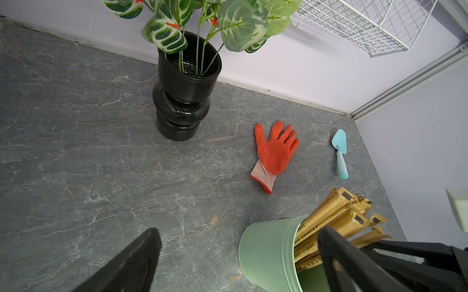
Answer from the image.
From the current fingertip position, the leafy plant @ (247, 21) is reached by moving 0.5 inches right, 4.7 inches up and 6.4 inches forward.
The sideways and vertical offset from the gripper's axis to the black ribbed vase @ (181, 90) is 3.2 inches left and 1.7 inches up.
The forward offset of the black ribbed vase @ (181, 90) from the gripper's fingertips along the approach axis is 7.4 inches.
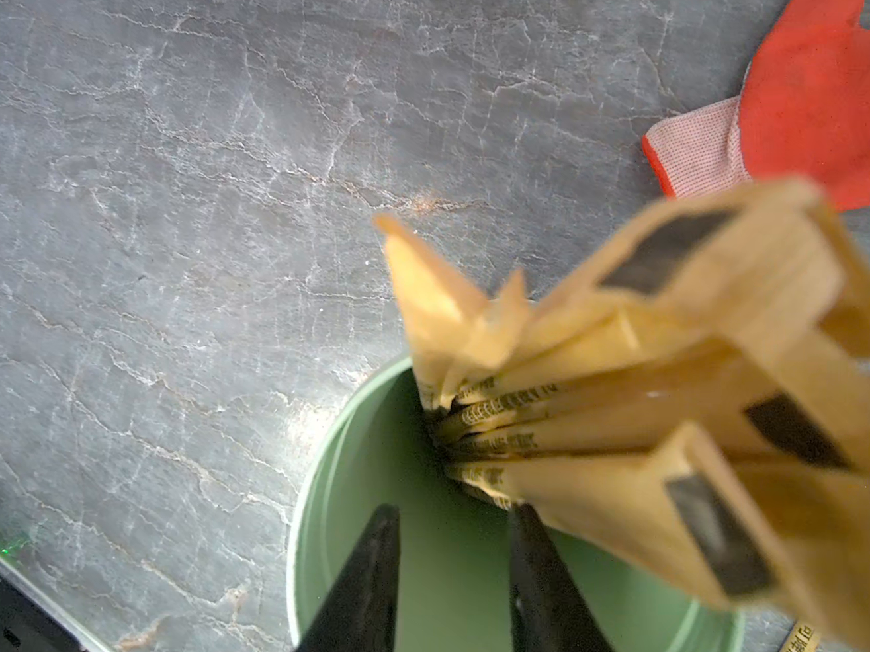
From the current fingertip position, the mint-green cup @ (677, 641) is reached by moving 2.3 inches right, 1.5 inches down and 0.0 inches forward.
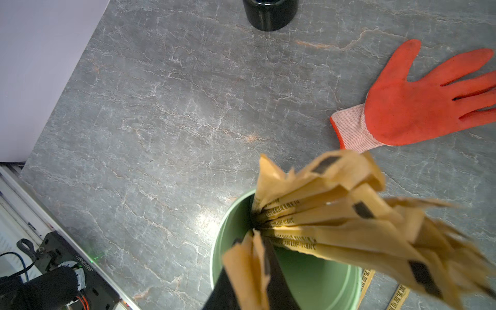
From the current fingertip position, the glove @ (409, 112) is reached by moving 8.6 inches right, 1.0 inches up and 6.9 inches forward.
